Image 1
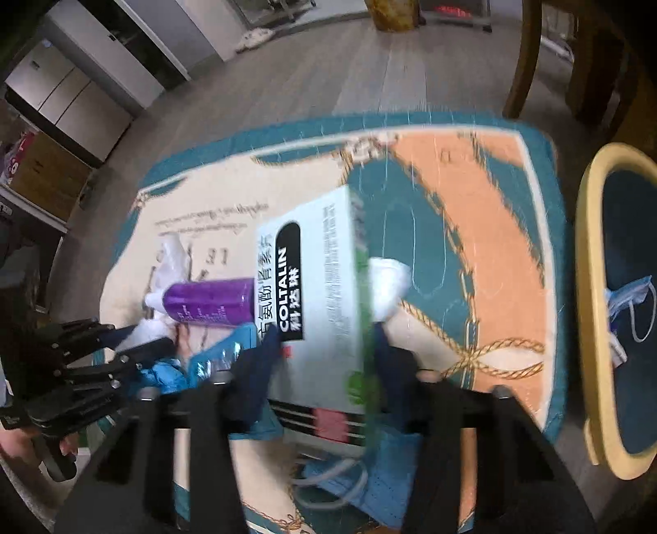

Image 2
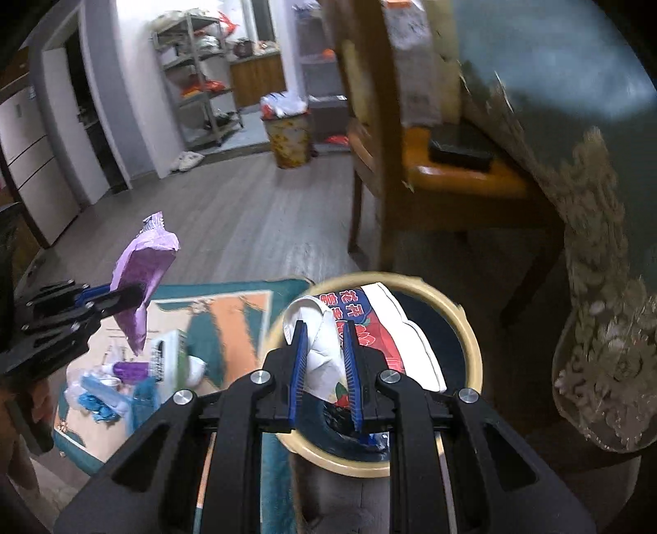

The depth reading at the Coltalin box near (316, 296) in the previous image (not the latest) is 11.4 centimeters.
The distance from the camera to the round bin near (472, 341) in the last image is 25.8 centimeters.
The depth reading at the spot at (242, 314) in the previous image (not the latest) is 14.6 centimeters.
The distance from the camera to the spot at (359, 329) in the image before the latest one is 9.9 centimeters.
